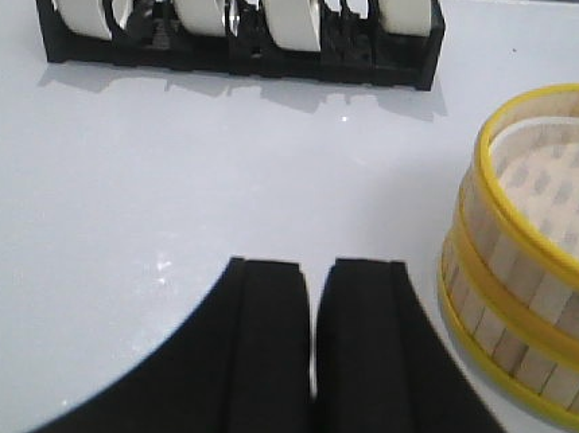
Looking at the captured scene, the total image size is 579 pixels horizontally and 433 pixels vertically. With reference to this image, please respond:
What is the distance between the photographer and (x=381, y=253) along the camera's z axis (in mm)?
524

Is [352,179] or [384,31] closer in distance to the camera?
[352,179]

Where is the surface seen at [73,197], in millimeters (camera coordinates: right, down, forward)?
(-176, -17, 548)

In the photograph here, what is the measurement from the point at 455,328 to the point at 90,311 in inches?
9.96

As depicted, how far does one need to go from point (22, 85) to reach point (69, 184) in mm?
155

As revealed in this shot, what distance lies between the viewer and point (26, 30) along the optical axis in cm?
71.4

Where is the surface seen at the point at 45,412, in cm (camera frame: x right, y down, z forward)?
(-14.7, 11.7, 42.0)

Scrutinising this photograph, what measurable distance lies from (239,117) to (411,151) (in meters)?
0.169

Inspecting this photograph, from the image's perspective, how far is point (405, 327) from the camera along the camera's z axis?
0.319 ft

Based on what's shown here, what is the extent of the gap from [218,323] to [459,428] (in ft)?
0.119

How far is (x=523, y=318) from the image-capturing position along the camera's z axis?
1.308ft

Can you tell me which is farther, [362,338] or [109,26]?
[109,26]

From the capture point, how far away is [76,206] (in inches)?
21.30

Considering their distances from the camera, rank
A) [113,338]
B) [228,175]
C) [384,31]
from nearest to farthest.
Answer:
[113,338]
[228,175]
[384,31]

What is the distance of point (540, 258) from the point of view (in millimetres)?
365

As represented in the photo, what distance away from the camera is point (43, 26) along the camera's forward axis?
64.8 cm

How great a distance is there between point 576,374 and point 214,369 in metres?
0.363

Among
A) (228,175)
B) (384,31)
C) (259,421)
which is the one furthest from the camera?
(384,31)

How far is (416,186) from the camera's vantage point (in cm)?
58.2

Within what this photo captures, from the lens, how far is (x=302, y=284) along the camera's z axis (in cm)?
10.9

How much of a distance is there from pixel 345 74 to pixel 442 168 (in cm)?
15.4

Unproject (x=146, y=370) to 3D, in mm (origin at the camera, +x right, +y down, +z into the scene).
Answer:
(-17, 19, 84)
